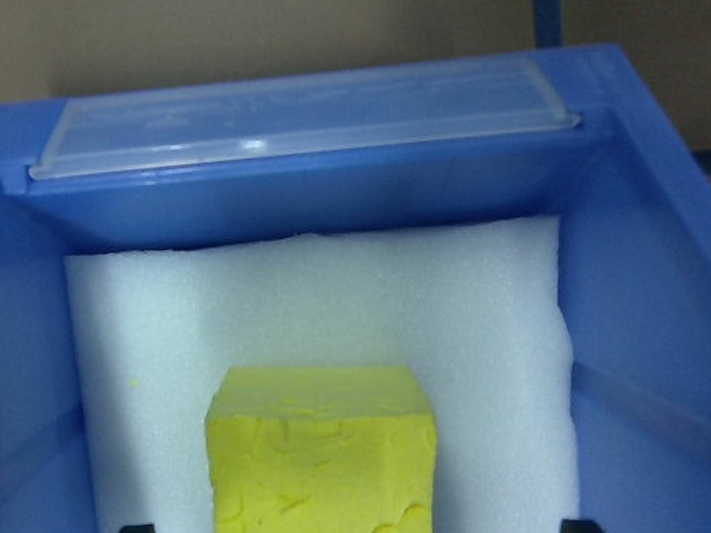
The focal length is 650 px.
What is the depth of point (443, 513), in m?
0.231
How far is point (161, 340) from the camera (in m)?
0.227
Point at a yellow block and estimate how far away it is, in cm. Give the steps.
Pixel: (321, 495)
Edges: (212, 497), (431, 497)
Apparent size = 431 - 212 = 219 px
Real size ~ 5.7 cm
Depth = focal length * real size / apparent size = 650 * 5.7 / 219 = 16.9 cm
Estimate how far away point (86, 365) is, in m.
0.228
